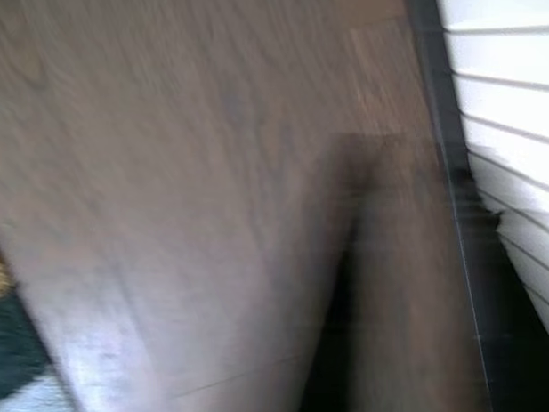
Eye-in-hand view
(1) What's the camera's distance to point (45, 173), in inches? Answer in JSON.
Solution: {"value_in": 21.1}
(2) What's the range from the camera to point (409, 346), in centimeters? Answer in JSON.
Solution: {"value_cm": 62.3}
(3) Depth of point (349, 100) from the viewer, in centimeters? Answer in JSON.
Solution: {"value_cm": 54.3}
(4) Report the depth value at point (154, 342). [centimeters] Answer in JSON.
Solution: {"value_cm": 58.8}
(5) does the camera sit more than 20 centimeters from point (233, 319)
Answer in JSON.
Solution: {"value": true}
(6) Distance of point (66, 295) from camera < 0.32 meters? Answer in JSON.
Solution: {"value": false}
